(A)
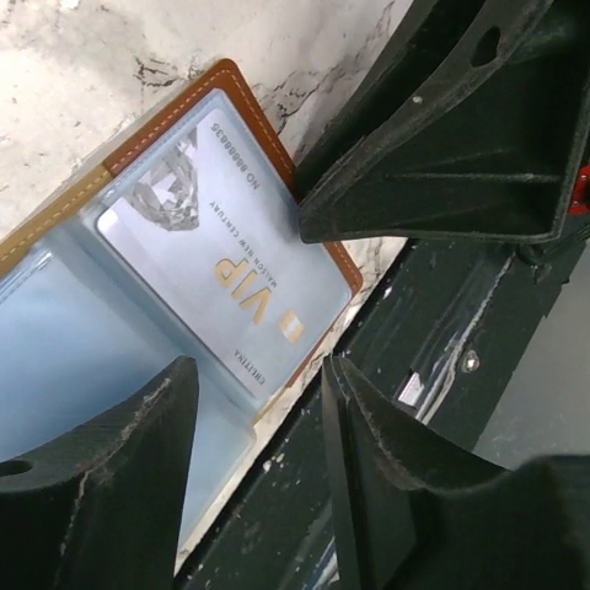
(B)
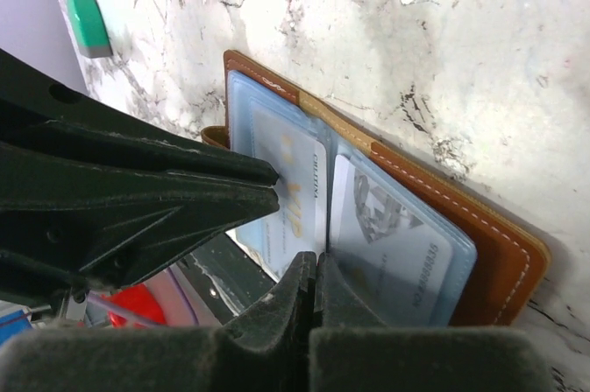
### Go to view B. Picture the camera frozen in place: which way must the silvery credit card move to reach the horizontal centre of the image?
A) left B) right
A)

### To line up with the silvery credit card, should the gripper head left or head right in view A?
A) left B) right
A)

